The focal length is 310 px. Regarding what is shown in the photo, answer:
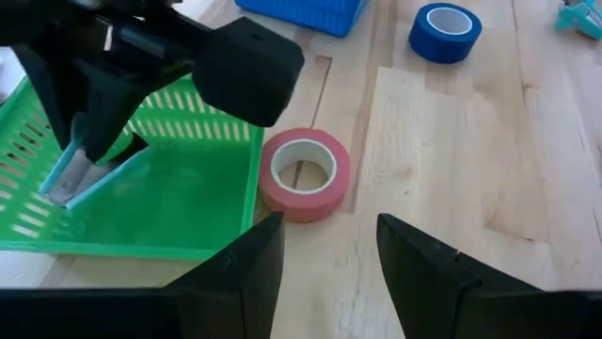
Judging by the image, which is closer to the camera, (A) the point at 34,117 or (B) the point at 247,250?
(B) the point at 247,250

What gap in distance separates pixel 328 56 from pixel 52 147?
0.231m

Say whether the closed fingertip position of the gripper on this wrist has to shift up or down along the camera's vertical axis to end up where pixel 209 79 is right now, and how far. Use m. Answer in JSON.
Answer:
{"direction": "up", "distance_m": 0.056}

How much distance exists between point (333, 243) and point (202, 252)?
9.0 centimetres

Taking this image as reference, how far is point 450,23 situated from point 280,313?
30.6cm

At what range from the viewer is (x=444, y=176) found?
227 millimetres

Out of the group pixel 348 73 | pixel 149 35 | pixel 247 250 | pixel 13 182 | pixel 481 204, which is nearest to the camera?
pixel 247 250

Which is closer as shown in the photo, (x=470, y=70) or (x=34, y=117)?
(x=34, y=117)

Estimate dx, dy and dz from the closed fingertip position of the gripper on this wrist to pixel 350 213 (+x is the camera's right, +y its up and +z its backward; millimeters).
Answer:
(22, -9, -100)

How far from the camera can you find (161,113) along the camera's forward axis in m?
0.209

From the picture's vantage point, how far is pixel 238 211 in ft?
0.678

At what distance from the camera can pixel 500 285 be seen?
5.9cm

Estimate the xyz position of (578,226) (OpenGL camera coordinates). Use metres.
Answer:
(0.190, -0.038, -0.209)

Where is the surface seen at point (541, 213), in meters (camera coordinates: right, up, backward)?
(0.169, -0.029, -0.214)

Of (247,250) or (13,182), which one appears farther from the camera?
(13,182)

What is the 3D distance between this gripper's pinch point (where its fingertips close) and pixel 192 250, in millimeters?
68

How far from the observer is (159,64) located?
13.4 cm

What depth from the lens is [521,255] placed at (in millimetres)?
197

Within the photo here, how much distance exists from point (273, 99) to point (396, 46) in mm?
227

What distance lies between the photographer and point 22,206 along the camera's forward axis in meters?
0.178

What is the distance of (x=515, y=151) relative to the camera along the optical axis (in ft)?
0.790

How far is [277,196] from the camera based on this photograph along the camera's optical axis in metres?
0.188

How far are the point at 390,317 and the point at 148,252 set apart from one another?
0.136 m

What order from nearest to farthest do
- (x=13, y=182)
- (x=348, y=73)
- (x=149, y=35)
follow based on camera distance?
(x=149, y=35) → (x=13, y=182) → (x=348, y=73)

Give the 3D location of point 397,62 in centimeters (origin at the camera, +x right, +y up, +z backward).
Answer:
(8.9, 10.4, -28.9)

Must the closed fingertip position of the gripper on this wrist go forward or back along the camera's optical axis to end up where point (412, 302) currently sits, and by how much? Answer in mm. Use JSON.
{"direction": "back", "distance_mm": 31}

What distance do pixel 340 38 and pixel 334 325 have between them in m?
0.259
